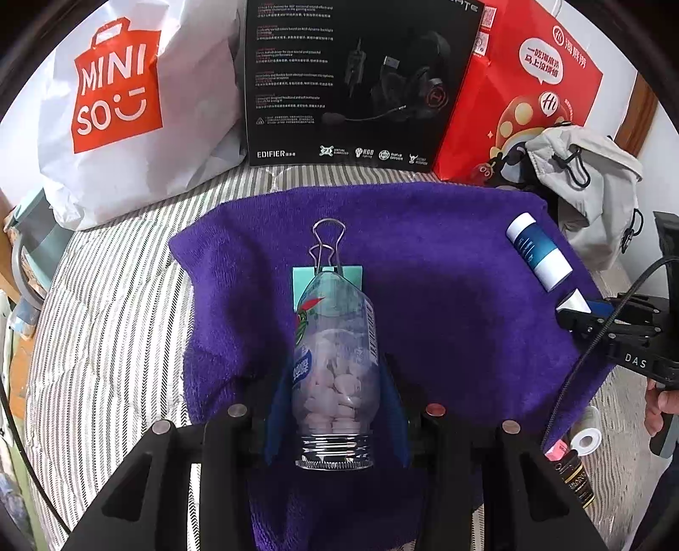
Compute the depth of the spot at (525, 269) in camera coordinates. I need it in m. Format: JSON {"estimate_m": 0.202}
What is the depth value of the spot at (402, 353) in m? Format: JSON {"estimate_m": 0.149}
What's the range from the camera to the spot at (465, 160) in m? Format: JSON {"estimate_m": 0.243}
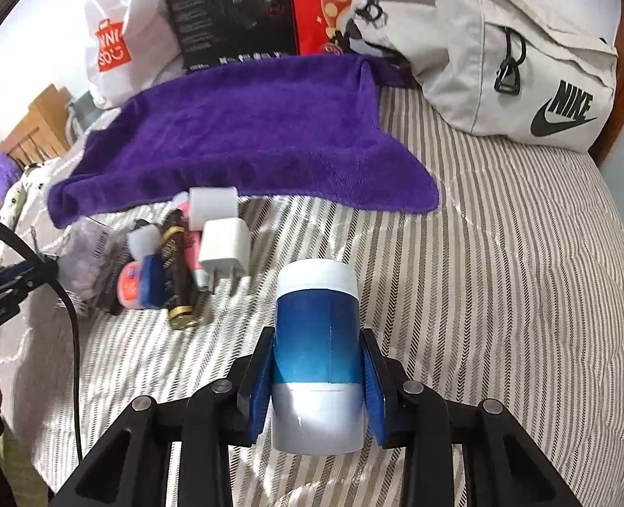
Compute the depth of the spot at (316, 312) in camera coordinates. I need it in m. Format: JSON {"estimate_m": 0.097}
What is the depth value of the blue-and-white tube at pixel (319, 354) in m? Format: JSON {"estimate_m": 0.088}
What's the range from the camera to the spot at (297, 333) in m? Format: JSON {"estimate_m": 0.094}
